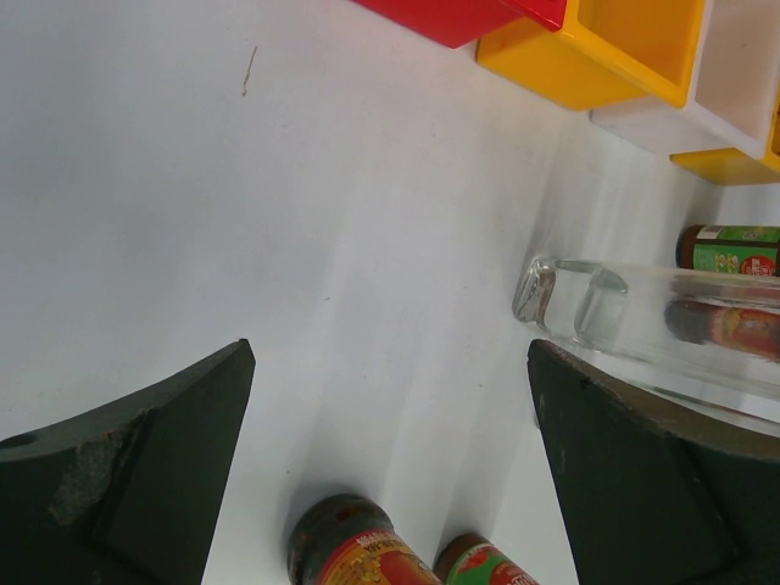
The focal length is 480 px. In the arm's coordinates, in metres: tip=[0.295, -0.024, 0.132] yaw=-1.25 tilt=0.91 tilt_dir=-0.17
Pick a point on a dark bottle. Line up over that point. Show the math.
Dark bottle: at (345, 542)
Spot straight below the gripper: (271, 307)
Offset right in the picture ≈ 0.024 m
Offset up in the picture ≈ -0.123 m
Picture right, in the arm's axes = (cos(yaw), sin(yaw)) = (cos(-1.25), sin(-1.25)) = (0.315, -0.949)
Picture up, in the arm's axes = (-sin(yaw), cos(yaw)) = (0.949, 0.315)
Move = offset right × picture right + offset up × picture up = 0.024 × (0.315, -0.949) + (-0.123) × (0.949, 0.315) = (-0.109, -0.062) m
Target = tip + move = (0.295, -0.024) + (-0.109, -0.062) = (0.186, -0.086) m
Length of the move = √((-0.109)² + (-0.062)²) = 0.125 m
Lined up already (within 0.02 m)? 0.125 ≥ 0.02, so no
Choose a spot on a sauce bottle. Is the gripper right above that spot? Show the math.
Sauce bottle: at (713, 249)
Spot straight below the gripper: (271, 307)
Offset right in the picture ≈ 0.402 m
Offset up in the picture ≈ 0.027 m
Picture right, in the arm's axes = (cos(yaw), sin(yaw)) = (cos(-1.25), sin(-1.25)) = (0.315, -0.949)
Picture up, in the arm's axes = (-sin(yaw), cos(yaw)) = (0.949, 0.315)
Move = offset right × picture right + offset up × picture up = 0.402 × (0.315, -0.949) + 0.027 × (0.949, 0.315) = (0.152, -0.373) m
Target = tip + move = (0.295, -0.024) + (0.152, -0.373) = (0.447, -0.397) m
Length of the move = √(0.152² + (-0.373)²) = 0.403 m
Lined up (within 0.02 m)? 0.403 ≥ 0.02, so no
